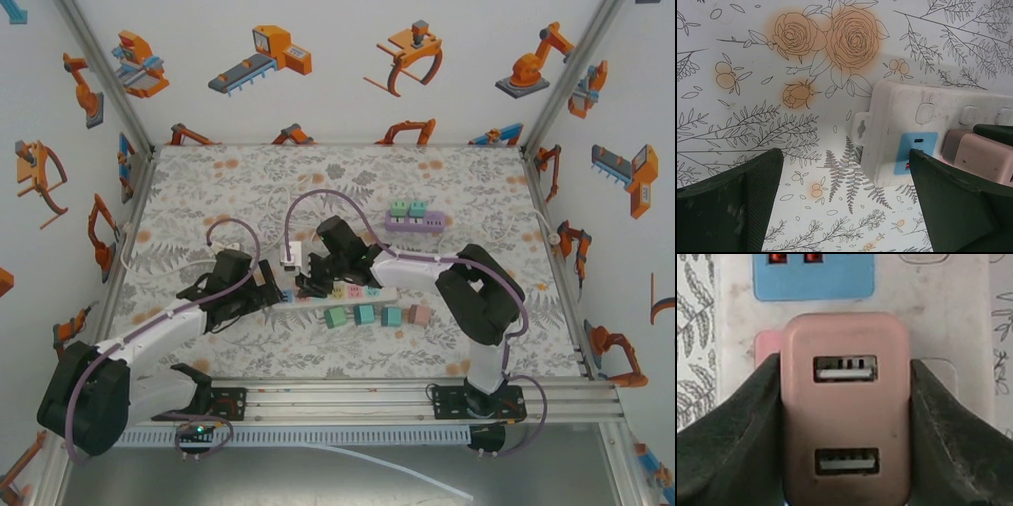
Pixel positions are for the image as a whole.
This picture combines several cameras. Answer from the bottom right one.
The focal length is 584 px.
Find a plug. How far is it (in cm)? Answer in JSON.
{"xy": [847, 414], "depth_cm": 11.6}
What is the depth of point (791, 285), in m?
0.161
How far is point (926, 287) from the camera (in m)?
0.162
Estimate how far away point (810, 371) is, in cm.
11.6
